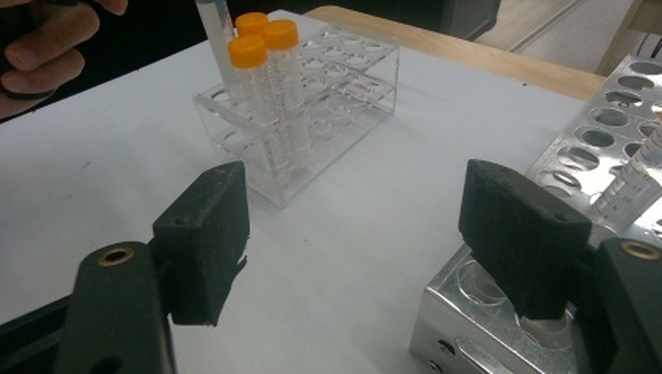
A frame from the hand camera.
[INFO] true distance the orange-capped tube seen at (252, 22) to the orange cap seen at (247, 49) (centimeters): 3.5
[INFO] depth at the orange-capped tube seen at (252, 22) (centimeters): 20.8
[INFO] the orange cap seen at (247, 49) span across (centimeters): 1.9
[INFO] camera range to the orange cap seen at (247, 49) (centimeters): 18.4
